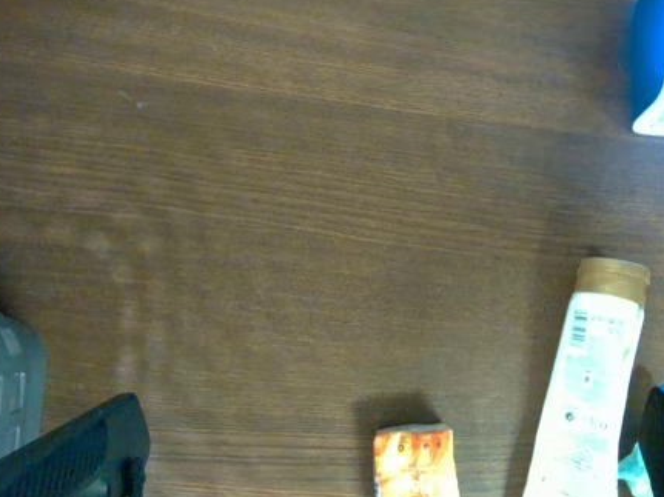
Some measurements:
What's the z-distance of the white tube @ 592,380 from the camera? I need it in mm.
About 320 mm

What's the depth of the orange packet @ 415,470 in this frame? I need it in mm.
About 325 mm

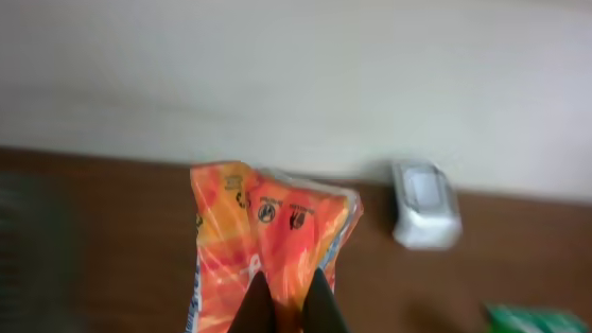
What's the z-distance of the orange packet @ 270,220 from the camera? I need it in mm.
About 97 mm

What's the depth of pixel 65,149 in this frame? I need it in mm.
About 599 mm

